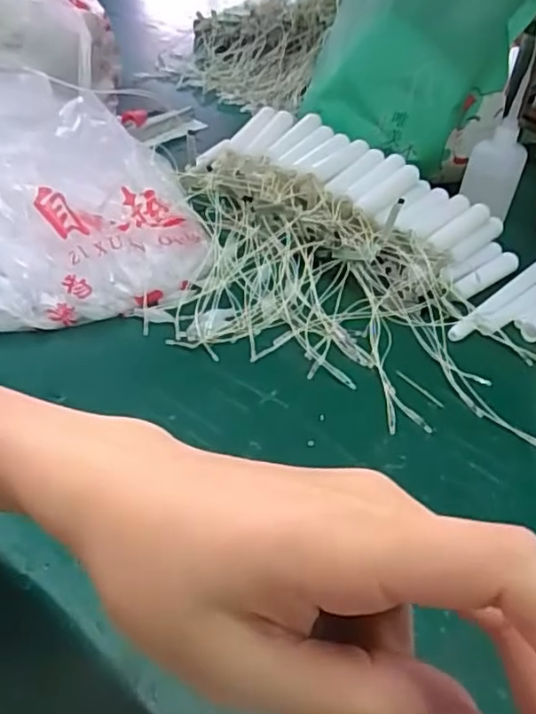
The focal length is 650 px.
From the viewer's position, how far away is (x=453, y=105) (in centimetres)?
60.8

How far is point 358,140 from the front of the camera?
2.054 ft

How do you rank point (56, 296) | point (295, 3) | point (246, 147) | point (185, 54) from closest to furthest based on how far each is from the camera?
1. point (56, 296)
2. point (246, 147)
3. point (295, 3)
4. point (185, 54)

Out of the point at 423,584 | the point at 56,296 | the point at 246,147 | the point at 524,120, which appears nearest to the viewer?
the point at 423,584

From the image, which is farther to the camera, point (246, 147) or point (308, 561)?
point (246, 147)

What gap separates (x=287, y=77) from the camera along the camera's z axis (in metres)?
0.885

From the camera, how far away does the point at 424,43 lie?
58.0 cm

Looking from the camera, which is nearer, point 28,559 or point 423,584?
point 423,584

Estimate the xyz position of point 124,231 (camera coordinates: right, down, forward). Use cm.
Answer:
(-11.5, -10.2, 52.8)

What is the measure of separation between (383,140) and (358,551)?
1.906 feet

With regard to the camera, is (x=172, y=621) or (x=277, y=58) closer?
(x=172, y=621)

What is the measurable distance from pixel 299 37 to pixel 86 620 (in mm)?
801

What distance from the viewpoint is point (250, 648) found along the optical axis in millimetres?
149

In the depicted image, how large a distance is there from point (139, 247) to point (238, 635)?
16.43 inches

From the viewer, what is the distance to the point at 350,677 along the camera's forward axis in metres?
0.146

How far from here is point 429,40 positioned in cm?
57.5

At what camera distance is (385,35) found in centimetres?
60.1

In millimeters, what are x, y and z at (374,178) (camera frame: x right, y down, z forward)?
(98, -164, 586)

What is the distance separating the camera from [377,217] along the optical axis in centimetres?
57.1

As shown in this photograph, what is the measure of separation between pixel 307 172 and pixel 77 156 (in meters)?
0.197

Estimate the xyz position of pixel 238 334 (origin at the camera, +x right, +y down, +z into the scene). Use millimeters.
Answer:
(-22, -18, 500)

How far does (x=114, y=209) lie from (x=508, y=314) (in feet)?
1.105

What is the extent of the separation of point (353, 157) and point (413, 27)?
4.94 inches
